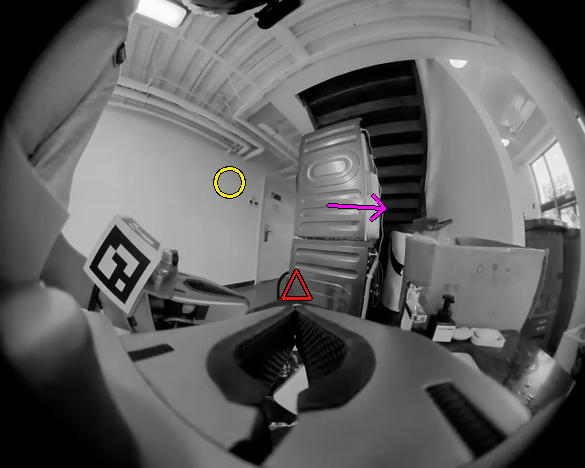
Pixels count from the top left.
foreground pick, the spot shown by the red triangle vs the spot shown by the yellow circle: The spot shown by the red triangle
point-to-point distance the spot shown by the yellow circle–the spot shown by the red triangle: 1.9 metres
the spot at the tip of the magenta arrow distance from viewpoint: 1.9 metres
